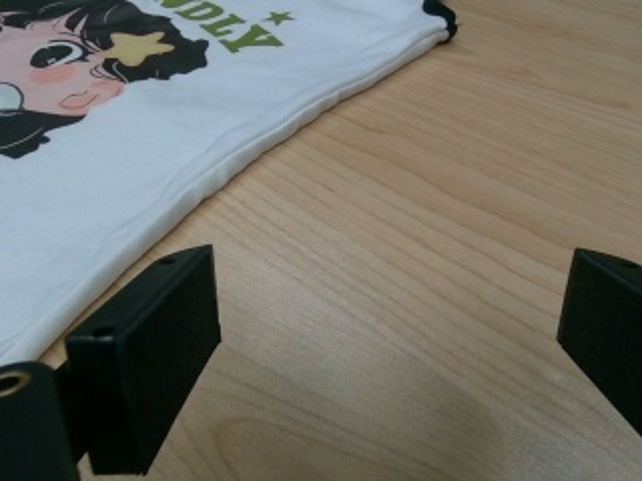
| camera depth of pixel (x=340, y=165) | 6.9in |
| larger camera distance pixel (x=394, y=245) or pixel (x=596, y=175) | Pixel (x=596, y=175) |
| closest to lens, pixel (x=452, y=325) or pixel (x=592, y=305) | Pixel (x=592, y=305) |
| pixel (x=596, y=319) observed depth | 3.3in |
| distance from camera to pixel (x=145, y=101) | 7.5in |
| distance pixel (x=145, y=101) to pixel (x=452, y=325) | 6.1in |
